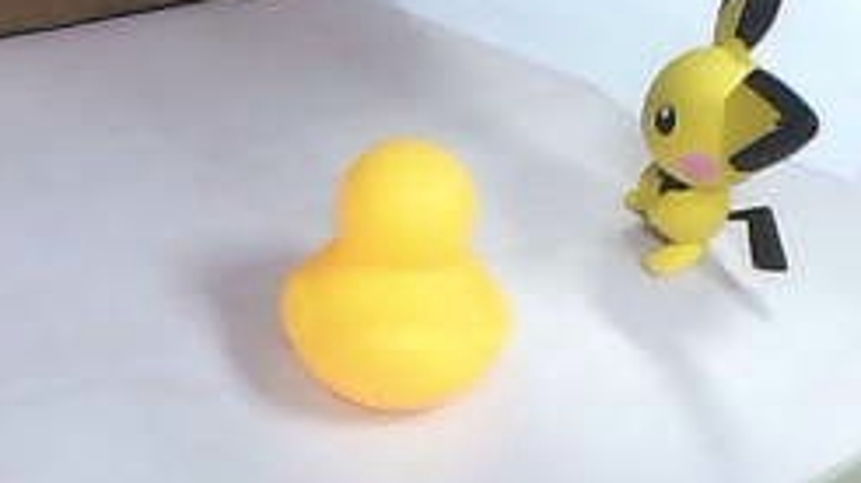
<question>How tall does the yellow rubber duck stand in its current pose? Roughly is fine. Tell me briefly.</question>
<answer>I'd say 0.04 m.</answer>
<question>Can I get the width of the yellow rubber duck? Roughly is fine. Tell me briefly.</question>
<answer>My estimate is 0.04 m.</answer>
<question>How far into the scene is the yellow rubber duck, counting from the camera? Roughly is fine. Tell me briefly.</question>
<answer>The camera is 0.30 m from the yellow rubber duck.</answer>
